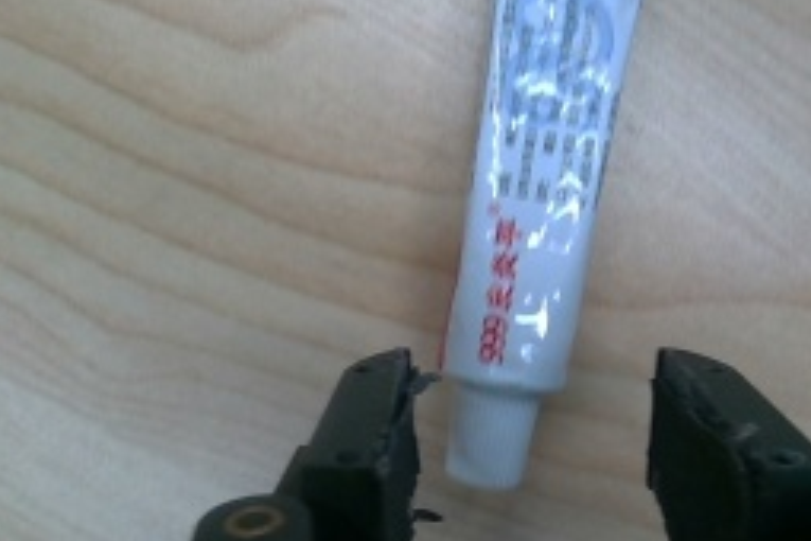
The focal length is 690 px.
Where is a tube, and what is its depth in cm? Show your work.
Location: (526, 227)
Opposite edges: (465, 225), (591, 242)
Size in the image = √((591 − 465)² + (242 − 225)²) = 127 px
Physical size ≈ 2.0 cm
Depth = focal length × physical size / size in the image = 690 × 2.0 / 127 = 10.9 cm
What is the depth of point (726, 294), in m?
0.129
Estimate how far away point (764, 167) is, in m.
0.124
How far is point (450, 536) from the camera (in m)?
0.137
